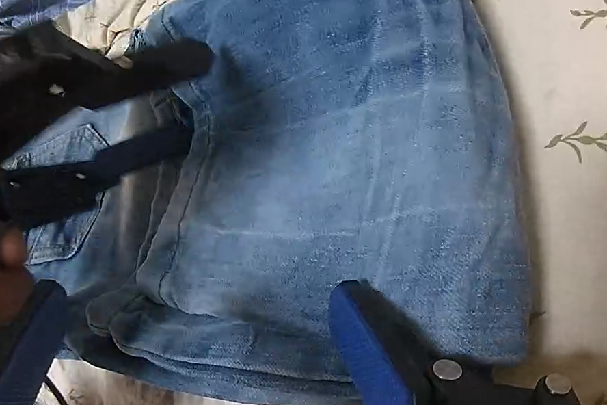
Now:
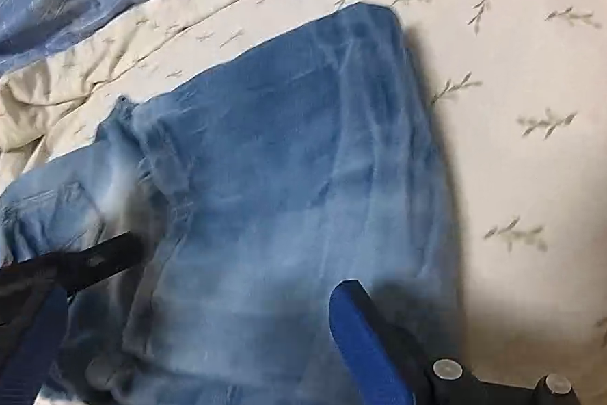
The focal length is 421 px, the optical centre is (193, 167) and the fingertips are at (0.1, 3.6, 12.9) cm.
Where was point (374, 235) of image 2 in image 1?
[432, 130]
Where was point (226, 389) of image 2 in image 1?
[247, 335]
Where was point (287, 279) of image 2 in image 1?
[329, 194]
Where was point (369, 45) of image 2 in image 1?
out of view
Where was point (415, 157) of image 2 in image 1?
[470, 40]
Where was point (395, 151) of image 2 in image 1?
[447, 31]
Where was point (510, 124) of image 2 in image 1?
[564, 16]
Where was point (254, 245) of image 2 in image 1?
[290, 154]
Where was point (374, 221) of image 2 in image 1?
[430, 113]
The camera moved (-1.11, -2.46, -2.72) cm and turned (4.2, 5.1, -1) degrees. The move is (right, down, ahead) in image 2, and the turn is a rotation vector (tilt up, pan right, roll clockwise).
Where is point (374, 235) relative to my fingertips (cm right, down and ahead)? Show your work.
Match in image 1: (432, 130)
Lens distortion: too large to triangulate
Depth by eye ~ 15.2 cm
Right of the camera ~ 7.1 cm
Down from the camera ~ 2.7 cm
Offset = (right, down, depth) - fingertips = (7.1, 2.7, 15.2) - (0.1, 3.6, 12.9) = (7.0, -0.9, 2.3) cm
Would closing now pinch that exact spot? no
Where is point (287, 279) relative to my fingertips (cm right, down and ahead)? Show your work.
Match in image 1: (329, 194)
Lens distortion: too large to triangulate
Depth by eye ~ 17.2 cm
Right of the camera ~ 4.0 cm
Down from the camera ~ 4.8 cm
Offset = (right, down, depth) - fingertips = (4.0, 4.8, 17.2) - (0.1, 3.6, 12.9) = (3.9, 1.2, 4.3) cm
Would closing now pinch that exact spot? no
